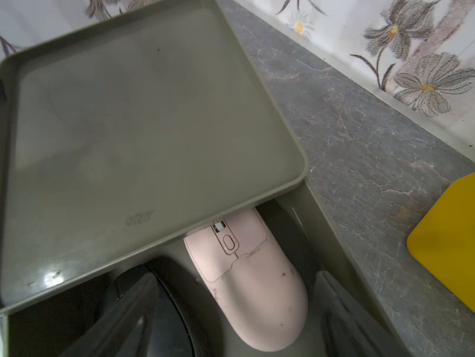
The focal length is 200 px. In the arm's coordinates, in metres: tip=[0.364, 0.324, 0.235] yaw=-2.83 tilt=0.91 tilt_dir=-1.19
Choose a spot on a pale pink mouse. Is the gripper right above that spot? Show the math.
Pale pink mouse: at (250, 278)
Where the gripper would land: (237, 284)
Gap right in the picture ≈ 0.009 m
Gap up in the picture ≈ 0.004 m
Picture right, in the arm's axes = (cos(yaw), sin(yaw)) = (cos(-2.83), sin(-2.83)) = (-0.952, -0.307)
Picture up, in the arm's axes = (-sin(yaw), cos(yaw)) = (0.307, -0.952)
Move = gap right × picture right + gap up × picture up = 0.009 × (-0.952, -0.307) + 0.004 × (0.307, -0.952) = (-0.007, -0.007) m
Goal = tip + move = (0.364, 0.324) + (-0.007, -0.007) = (0.357, 0.317) m
Distance to move = √((-0.007)² + (-0.007)²) = 0.010 m
Lined up (within 0.02 m)? 0.010 < 0.02, so yes
